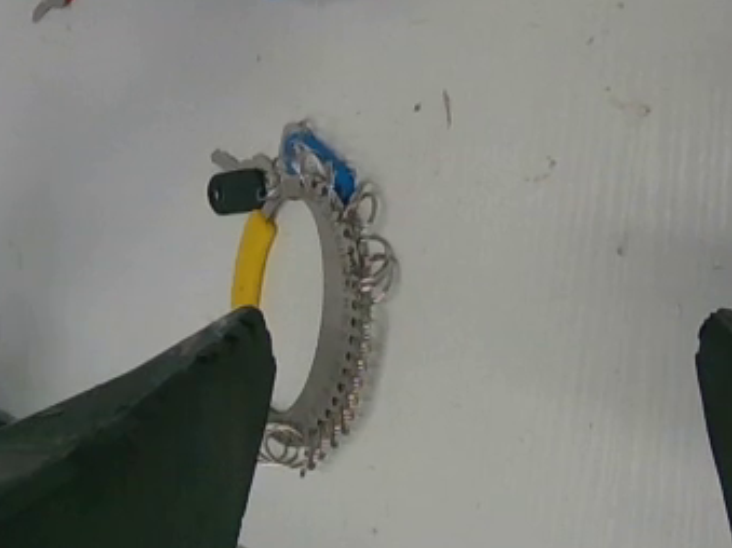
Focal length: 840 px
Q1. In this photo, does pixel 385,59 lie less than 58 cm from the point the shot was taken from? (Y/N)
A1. Y

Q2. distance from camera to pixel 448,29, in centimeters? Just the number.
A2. 34

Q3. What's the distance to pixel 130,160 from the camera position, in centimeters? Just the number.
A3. 52

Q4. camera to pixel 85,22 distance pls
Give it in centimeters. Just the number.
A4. 55

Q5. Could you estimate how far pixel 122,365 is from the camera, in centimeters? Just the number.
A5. 54

